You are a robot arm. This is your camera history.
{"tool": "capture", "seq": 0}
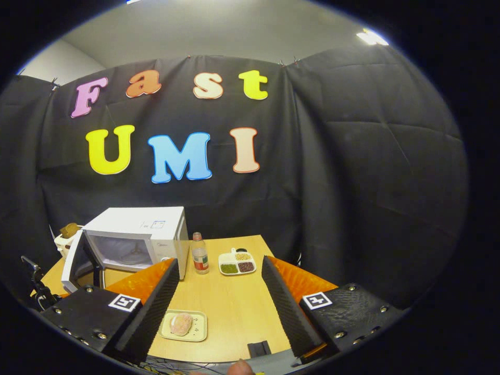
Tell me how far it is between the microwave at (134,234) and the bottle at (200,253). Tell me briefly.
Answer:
Around 24.5cm.
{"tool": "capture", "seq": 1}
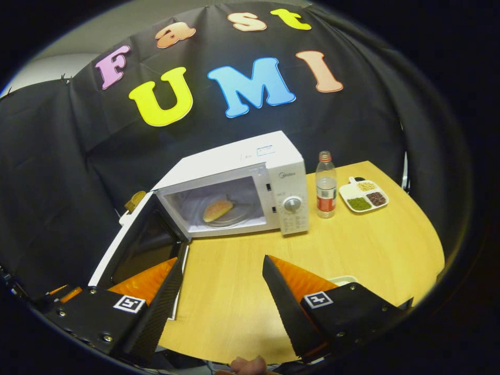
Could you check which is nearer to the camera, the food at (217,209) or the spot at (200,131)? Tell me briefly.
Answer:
That would be the food at (217,209).
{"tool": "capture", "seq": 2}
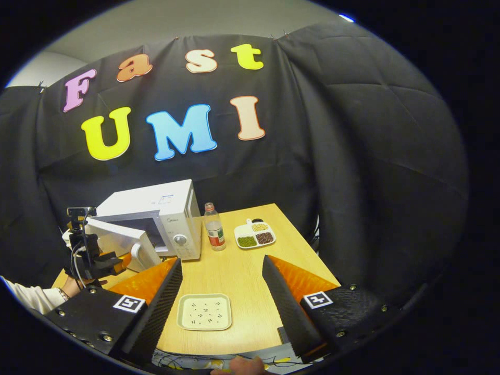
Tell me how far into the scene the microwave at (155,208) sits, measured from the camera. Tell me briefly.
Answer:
Around 45.4cm.
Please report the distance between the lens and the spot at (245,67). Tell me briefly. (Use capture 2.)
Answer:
The depth is 74.0cm.
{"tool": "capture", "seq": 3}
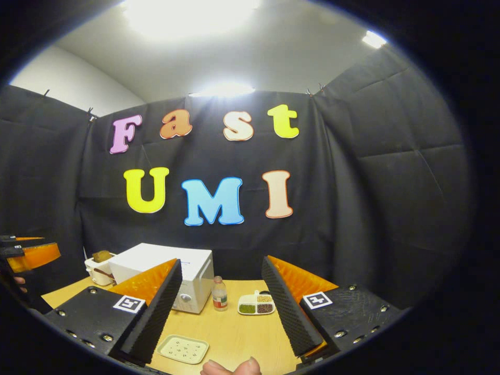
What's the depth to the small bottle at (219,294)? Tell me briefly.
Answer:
About 49.0cm from the camera.
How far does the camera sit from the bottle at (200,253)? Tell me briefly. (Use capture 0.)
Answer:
It's roughly 54.0cm from the lens.
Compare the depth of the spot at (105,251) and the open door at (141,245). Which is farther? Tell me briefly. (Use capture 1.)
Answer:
My answer is the spot at (105,251).
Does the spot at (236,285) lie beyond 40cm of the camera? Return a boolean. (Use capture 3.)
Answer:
true
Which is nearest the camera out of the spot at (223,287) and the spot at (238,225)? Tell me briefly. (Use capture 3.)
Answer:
The spot at (223,287) is closest.
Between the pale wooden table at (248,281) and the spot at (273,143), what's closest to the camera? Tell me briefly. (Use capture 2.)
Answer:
The pale wooden table at (248,281).
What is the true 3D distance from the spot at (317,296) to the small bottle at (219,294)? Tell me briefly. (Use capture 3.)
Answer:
It comes to 58.3cm.
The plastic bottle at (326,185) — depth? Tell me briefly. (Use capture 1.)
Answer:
The plastic bottle at (326,185) sits about 41.6cm away.
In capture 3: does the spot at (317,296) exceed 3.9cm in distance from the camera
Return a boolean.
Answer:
true
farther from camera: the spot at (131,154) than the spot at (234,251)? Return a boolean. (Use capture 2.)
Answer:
true
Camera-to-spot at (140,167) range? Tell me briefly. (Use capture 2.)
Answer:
It's 71.1cm away.
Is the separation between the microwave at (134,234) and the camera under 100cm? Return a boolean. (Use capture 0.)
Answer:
true
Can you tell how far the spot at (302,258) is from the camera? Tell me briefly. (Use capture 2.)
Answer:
Somewhere near 51.3cm.
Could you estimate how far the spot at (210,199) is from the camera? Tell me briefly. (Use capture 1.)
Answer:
About 64.7cm from the camera.
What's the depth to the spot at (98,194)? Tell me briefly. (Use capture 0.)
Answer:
I'd say 64.6cm.
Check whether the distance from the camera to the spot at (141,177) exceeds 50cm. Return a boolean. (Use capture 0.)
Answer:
true
